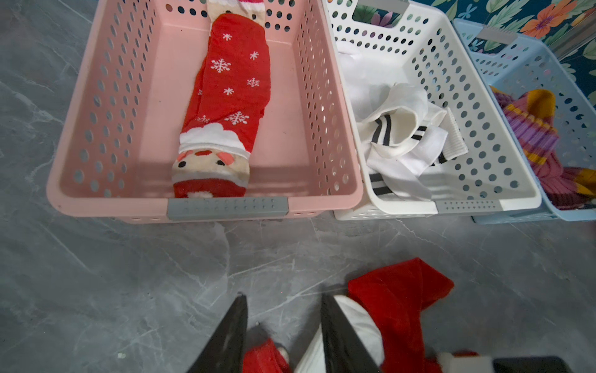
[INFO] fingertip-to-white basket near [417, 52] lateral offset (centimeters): 22.2 to the right
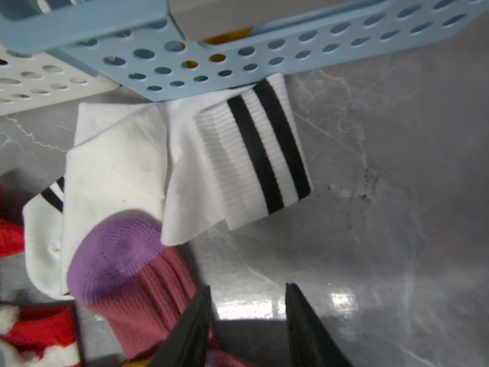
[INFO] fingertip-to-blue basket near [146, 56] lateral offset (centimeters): 4.5 to the left
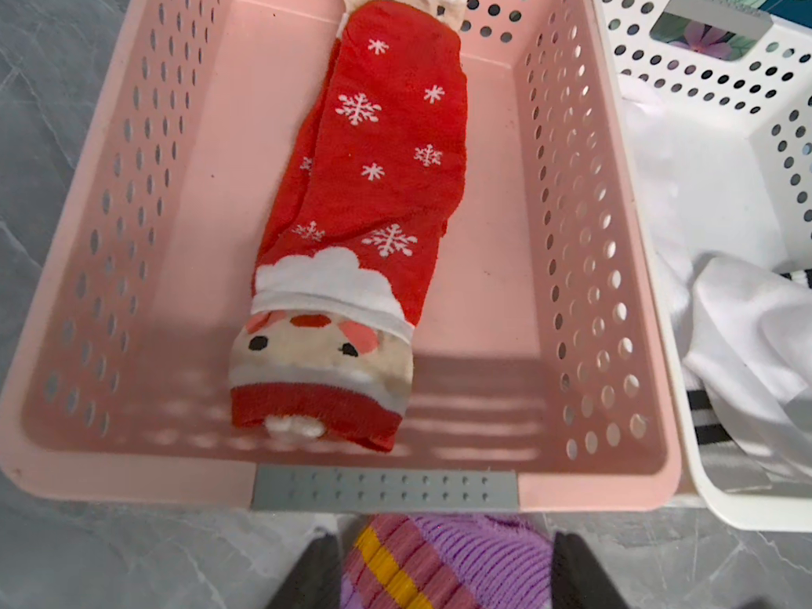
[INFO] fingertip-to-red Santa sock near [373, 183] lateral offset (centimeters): 4.3 to the left
